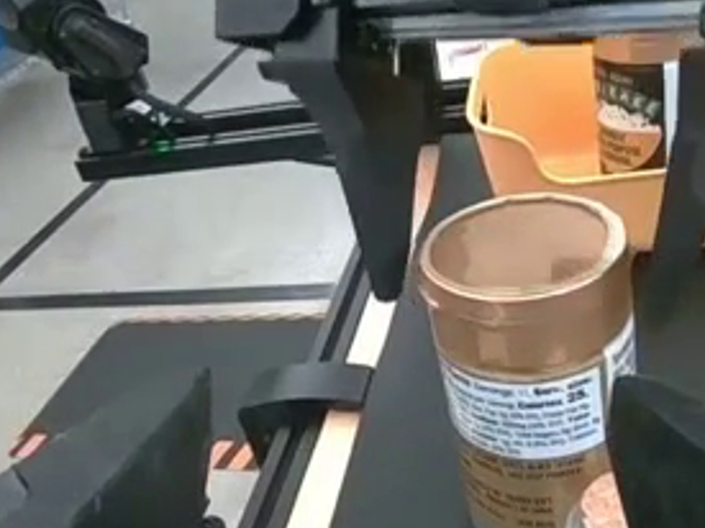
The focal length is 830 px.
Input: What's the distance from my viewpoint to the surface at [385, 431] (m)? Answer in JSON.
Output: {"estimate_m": 0.347}
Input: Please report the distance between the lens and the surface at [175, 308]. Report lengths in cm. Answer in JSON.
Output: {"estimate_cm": 211.8}
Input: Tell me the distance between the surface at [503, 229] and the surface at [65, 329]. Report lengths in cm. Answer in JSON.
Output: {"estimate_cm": 203.5}
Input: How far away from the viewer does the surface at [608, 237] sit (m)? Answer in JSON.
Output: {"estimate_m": 0.230}
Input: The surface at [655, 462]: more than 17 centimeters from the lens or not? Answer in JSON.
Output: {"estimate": false}
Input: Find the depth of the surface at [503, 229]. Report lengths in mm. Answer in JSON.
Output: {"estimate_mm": 251}
